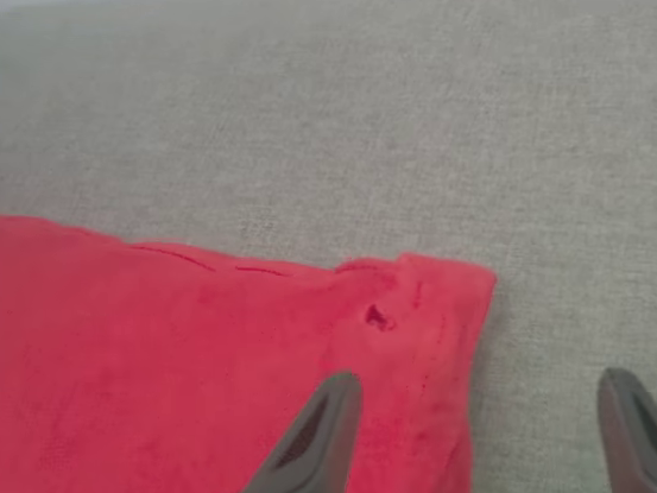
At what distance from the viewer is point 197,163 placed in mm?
260

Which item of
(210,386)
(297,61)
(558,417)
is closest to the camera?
(558,417)

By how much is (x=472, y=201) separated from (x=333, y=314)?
6.4 cm

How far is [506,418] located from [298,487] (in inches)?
3.61

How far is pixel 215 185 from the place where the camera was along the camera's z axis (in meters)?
0.248

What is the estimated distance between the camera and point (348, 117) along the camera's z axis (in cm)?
24.8

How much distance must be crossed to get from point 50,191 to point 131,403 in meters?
0.128

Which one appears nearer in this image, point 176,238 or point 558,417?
point 558,417

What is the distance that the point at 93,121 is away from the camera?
307 mm

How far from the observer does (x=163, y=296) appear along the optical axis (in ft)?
0.688

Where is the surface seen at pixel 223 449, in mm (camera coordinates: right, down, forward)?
(-28, 57, 170)

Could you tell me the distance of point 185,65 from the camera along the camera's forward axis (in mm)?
314

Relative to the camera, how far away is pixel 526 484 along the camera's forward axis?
142 millimetres

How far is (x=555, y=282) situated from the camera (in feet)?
0.562

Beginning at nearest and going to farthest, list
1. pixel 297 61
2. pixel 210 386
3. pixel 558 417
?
pixel 558 417, pixel 210 386, pixel 297 61

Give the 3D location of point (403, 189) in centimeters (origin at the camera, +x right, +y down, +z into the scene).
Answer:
(2.8, -2.1, 21.4)

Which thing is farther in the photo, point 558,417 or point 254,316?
point 254,316

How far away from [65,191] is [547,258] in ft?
0.674

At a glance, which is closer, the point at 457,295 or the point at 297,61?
the point at 457,295

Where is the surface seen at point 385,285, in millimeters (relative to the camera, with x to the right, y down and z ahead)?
(17, 12, 176)

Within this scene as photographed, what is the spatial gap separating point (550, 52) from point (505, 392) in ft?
0.501

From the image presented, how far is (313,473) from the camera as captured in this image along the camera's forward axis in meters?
0.082

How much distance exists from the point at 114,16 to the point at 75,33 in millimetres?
24
